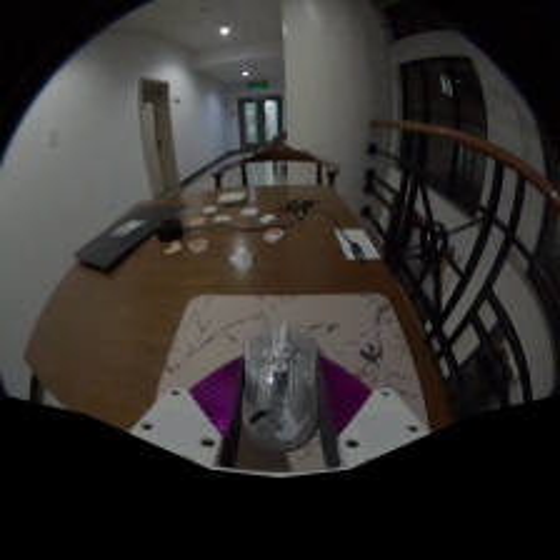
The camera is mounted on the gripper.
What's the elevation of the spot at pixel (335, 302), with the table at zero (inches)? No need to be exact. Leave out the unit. 0
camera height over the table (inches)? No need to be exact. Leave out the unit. 8
